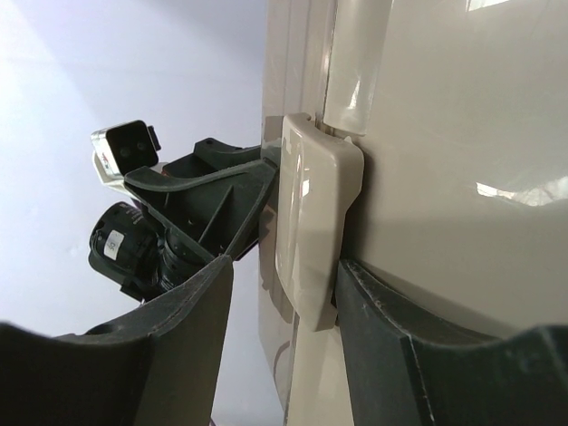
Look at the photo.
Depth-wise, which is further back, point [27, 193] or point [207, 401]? point [27, 193]
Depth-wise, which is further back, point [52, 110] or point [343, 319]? point [52, 110]
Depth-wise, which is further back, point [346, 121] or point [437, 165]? point [346, 121]
